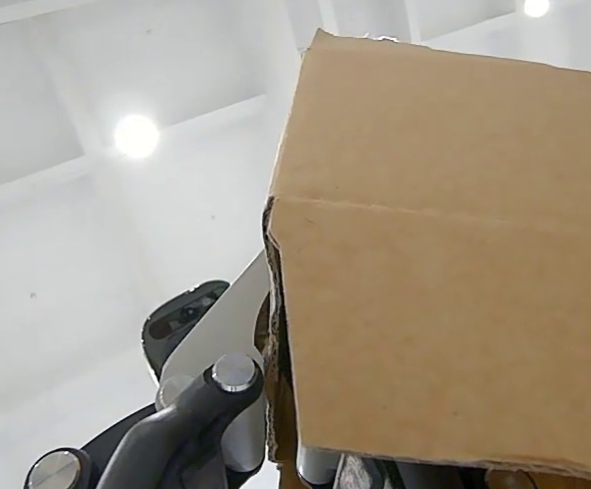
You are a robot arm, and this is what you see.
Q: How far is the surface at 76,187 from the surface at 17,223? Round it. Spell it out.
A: forty-three centimetres
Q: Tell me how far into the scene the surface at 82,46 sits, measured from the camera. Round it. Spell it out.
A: three hundred four centimetres
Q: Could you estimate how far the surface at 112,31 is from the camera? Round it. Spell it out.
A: three hundred seven centimetres
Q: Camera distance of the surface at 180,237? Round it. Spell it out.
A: three hundred forty-seven centimetres
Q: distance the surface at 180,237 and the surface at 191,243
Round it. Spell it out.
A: nine centimetres
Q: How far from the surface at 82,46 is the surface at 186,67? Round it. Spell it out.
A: sixty-six centimetres
